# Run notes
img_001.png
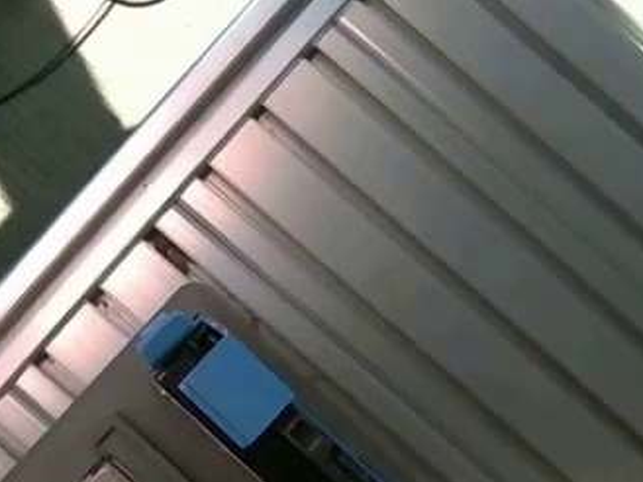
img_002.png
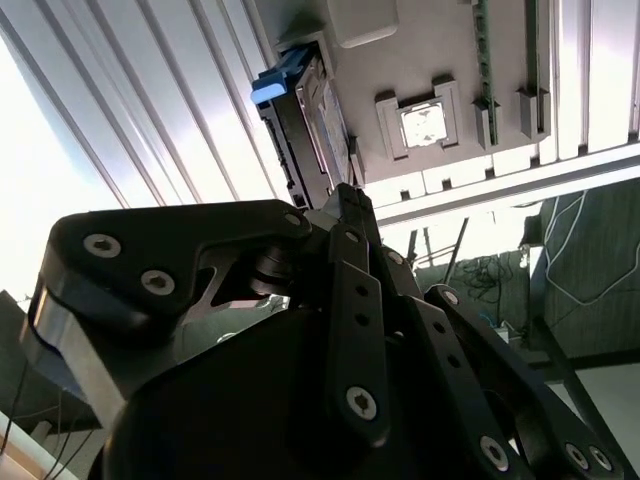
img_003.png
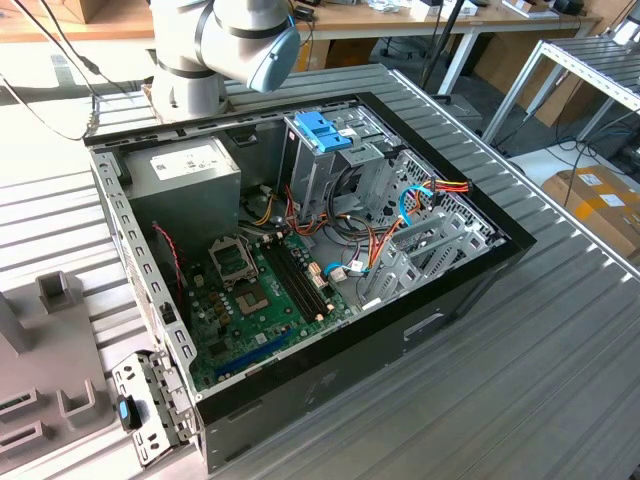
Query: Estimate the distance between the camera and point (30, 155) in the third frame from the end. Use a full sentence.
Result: The camera is 120.9 cm from point (30, 155) in the third frame from the end.
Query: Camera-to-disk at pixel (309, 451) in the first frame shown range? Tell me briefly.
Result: Somewhere near 21.5 cm.
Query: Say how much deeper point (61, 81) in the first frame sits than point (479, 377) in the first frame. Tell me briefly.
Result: The gap is 84.8 cm.
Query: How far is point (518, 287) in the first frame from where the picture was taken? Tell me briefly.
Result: Maybe 39.0 cm.
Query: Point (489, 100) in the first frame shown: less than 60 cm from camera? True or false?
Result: True
